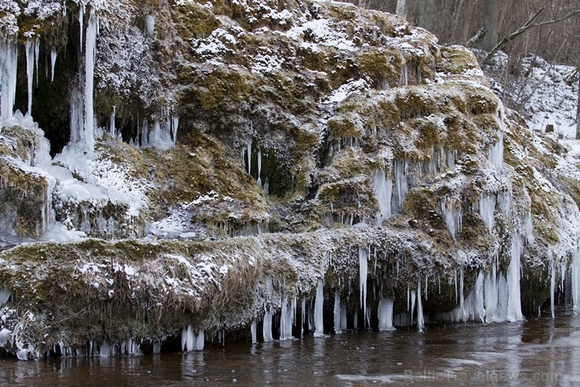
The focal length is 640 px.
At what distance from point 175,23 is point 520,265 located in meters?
8.71

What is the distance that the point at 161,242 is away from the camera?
29.3ft

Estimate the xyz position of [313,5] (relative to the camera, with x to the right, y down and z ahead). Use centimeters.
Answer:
(58, -468, 1595)

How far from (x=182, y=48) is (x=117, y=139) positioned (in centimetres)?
251

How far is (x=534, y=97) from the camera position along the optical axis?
27.8 m

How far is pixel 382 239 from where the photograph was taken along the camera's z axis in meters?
11.5

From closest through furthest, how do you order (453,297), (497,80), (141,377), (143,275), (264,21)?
(141,377), (143,275), (453,297), (264,21), (497,80)

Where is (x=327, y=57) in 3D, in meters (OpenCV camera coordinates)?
(0.86, -3.14, 14.81)

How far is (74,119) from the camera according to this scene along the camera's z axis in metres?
11.7

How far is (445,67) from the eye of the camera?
16641mm

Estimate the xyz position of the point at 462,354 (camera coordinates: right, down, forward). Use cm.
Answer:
(245, 229, 910)

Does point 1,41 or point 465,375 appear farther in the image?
point 1,41

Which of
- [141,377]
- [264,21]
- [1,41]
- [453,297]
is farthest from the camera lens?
[264,21]

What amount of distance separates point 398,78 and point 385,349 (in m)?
7.46

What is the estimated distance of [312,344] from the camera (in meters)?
9.82

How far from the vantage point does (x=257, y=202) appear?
39.9ft

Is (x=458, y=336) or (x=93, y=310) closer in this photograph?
(x=93, y=310)

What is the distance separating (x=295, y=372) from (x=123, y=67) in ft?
23.6

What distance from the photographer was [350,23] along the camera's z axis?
15.6m

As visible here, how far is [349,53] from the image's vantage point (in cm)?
1498

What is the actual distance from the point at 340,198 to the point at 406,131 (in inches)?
89.6

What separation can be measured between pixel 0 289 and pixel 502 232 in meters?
9.23

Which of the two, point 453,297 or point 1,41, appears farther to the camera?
point 453,297
